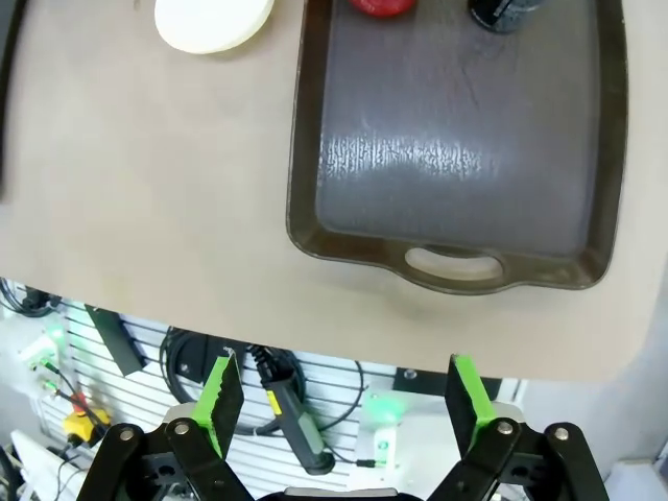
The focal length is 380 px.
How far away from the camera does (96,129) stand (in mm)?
343

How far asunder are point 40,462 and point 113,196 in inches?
34.38

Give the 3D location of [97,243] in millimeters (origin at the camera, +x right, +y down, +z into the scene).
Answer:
(-279, -18, 377)

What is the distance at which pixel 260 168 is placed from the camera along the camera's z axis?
1.077ft

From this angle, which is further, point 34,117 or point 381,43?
point 34,117

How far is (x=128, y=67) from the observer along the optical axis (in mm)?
321

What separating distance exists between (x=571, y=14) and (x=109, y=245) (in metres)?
0.531

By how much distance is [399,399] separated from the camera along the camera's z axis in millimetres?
511

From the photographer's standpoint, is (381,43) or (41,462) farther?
(41,462)

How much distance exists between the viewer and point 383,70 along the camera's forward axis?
289 millimetres

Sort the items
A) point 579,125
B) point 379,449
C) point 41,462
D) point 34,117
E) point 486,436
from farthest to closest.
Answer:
point 41,462
point 379,449
point 34,117
point 579,125
point 486,436

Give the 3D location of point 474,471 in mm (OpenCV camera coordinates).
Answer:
(34, 53, 81)

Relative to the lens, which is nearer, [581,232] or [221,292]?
[581,232]

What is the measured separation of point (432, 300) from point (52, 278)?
471mm

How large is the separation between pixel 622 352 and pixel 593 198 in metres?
0.171

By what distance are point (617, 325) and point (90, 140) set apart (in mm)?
598

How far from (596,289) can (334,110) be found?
0.970 feet

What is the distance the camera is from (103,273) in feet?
1.262

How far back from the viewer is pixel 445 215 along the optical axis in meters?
0.311

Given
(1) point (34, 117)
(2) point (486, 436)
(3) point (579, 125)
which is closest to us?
(2) point (486, 436)

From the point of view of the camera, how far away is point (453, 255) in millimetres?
315

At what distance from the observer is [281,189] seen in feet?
1.083

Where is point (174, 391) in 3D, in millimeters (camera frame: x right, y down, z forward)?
(-275, 223, 568)
